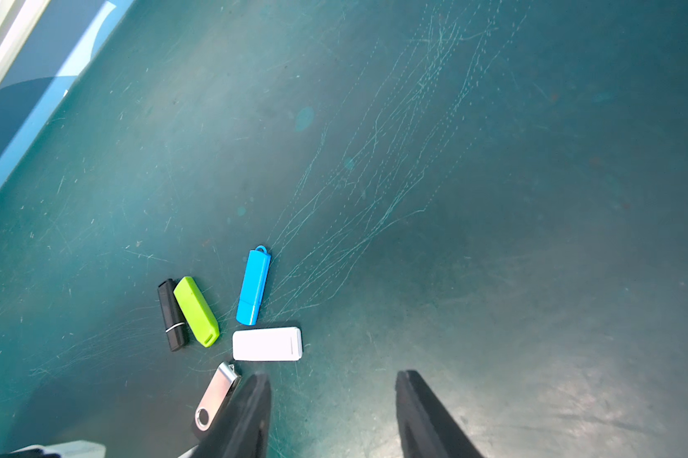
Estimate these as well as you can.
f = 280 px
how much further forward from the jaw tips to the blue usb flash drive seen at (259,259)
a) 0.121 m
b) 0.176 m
a
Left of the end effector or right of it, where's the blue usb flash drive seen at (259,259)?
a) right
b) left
b
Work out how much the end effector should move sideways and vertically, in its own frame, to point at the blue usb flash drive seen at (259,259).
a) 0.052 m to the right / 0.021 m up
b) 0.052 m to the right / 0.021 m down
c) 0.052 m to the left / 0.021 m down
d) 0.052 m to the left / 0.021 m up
c
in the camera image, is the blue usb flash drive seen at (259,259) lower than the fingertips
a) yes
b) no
b
